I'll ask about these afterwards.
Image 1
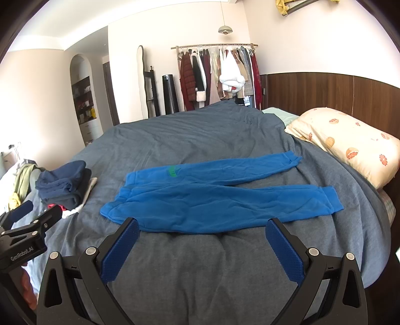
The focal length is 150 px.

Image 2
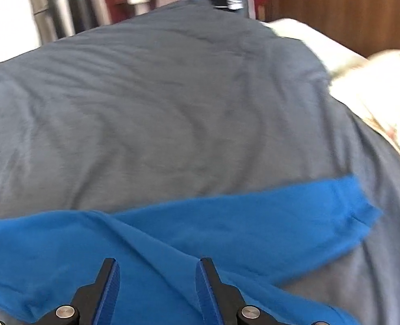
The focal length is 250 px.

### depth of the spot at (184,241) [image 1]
~297 millimeters

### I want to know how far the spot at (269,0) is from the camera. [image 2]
~1289 millimeters

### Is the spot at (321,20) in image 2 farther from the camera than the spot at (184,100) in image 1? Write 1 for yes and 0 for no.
0

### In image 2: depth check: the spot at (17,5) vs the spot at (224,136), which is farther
The spot at (17,5)

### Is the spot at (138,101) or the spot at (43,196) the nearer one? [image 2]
The spot at (43,196)

